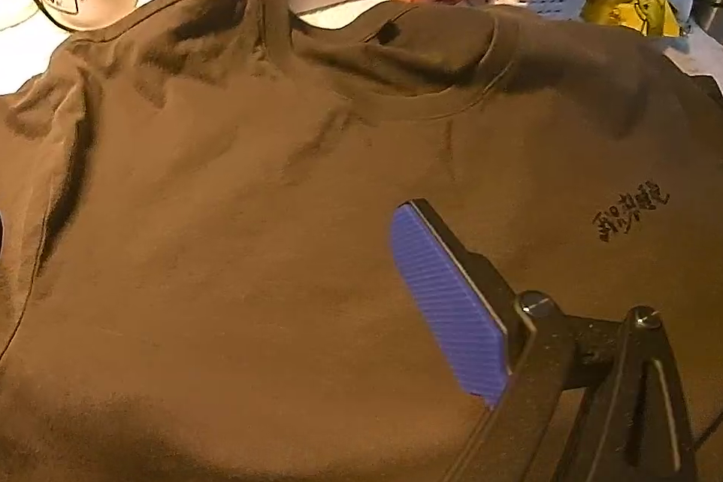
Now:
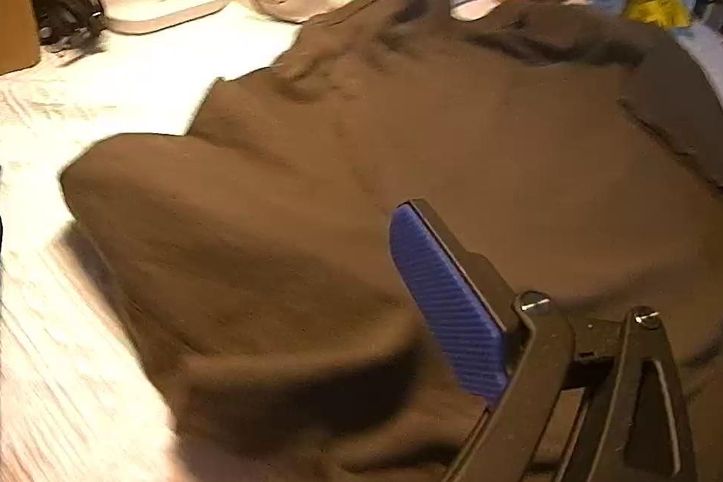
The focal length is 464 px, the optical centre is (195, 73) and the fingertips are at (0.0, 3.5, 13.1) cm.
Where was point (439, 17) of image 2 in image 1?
[257, 28]
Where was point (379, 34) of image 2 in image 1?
[154, 54]
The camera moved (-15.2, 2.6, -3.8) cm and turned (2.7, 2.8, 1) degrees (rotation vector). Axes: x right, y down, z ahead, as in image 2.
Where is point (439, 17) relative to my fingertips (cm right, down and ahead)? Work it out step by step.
Match in image 1: (257, 28)
Lens distortion: too large to triangulate
Estimated depth ≈ 30.0 cm
Right of the camera ≈ 17.5 cm
Down from the camera ≈ -4.0 cm
Offset = (right, down, depth) - fingertips = (17.5, -4.0, 30.0) - (0.0, 3.5, 13.1) = (17.5, -7.5, 16.9) cm
Between the fingers? no
